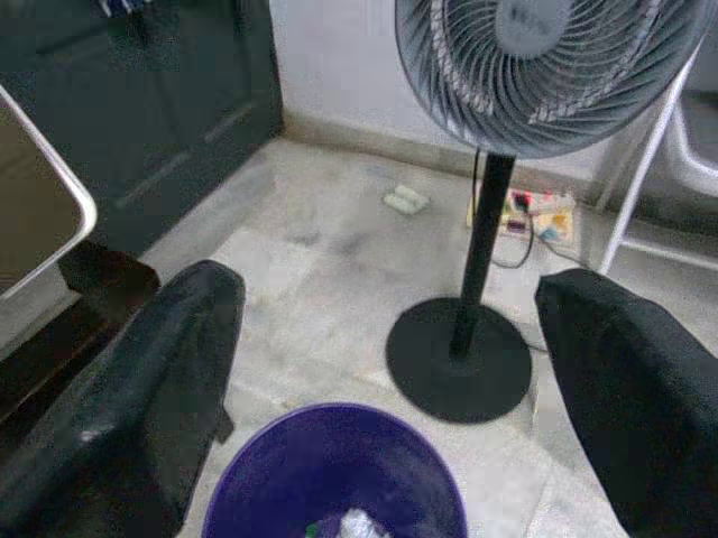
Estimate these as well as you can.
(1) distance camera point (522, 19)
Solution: Roughly 0.389 metres.
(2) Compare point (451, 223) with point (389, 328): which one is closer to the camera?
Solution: Point (389, 328).
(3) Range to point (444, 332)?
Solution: Roughly 0.919 metres.
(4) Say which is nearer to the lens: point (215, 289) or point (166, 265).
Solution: Point (215, 289).
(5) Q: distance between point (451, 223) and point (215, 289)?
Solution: Roughly 1.131 metres.
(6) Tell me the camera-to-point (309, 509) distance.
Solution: Roughly 0.657 metres.
